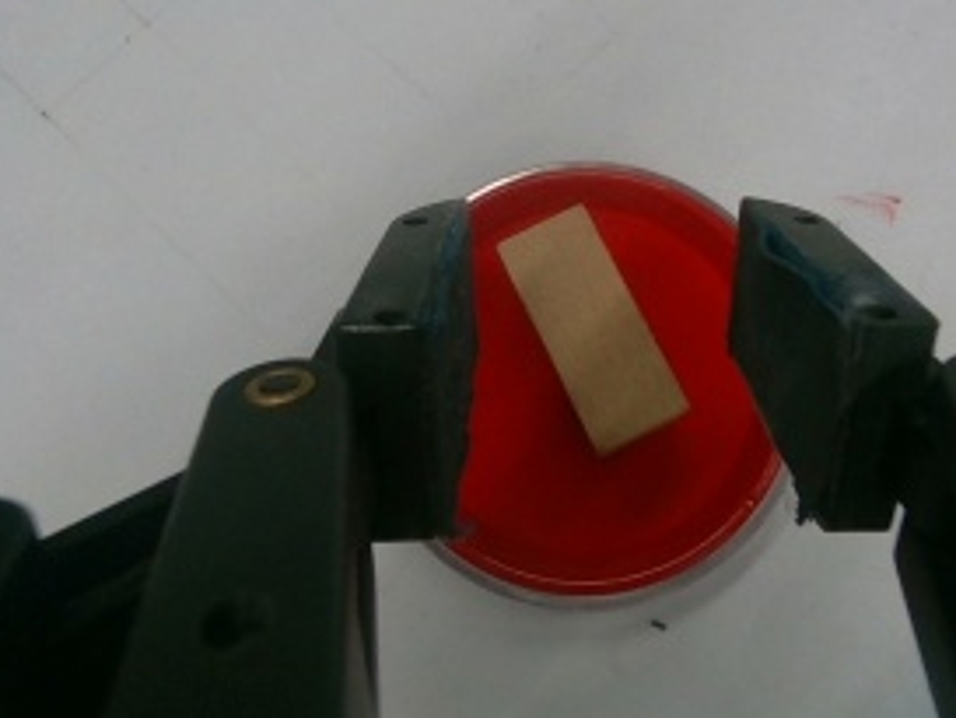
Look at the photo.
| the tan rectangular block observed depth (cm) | 11 |
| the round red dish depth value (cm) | 13 |
